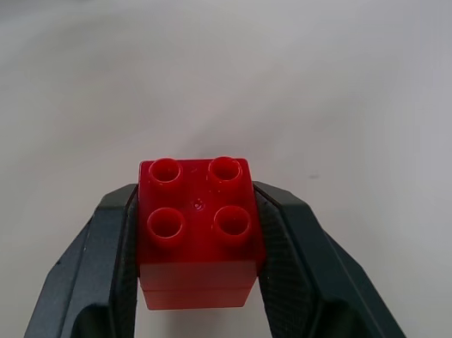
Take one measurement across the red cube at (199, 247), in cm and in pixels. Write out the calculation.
True size ≈ 4.3 cm
Opposite edges: (197, 159), (202, 308)
Apparent size = √((202 - 197)² + (308 - 159)²) = 149 px
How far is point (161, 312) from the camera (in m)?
0.104
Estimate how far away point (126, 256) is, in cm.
6.7
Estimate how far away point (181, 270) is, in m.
0.081
